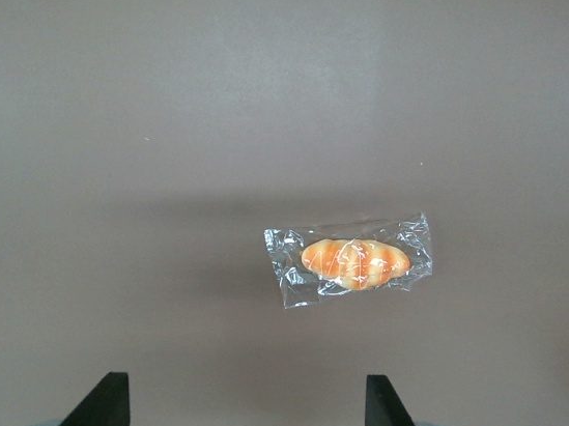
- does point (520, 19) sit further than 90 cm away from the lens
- no
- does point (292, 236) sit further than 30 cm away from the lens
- yes
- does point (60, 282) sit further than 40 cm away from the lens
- yes
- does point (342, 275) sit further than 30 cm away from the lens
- yes
